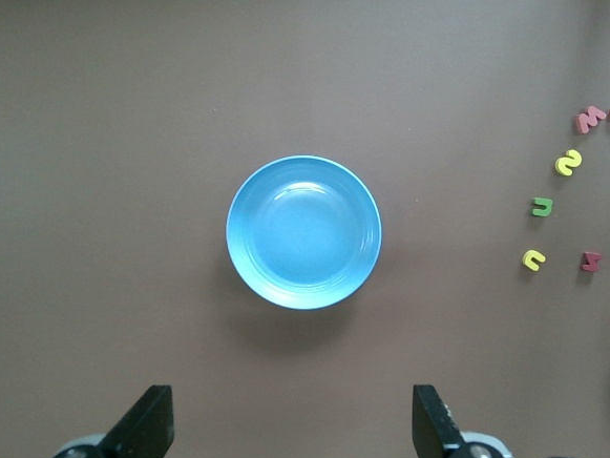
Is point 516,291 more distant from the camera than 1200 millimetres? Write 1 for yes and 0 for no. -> 0
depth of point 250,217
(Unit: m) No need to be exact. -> Looks like 0.53 metres.
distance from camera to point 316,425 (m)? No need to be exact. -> It's 0.58 metres away.
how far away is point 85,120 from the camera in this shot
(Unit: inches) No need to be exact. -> Close to 21 inches.
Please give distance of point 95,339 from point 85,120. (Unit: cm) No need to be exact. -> Just about 30 centimetres.
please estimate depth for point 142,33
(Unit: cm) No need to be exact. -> 52 centimetres or so.
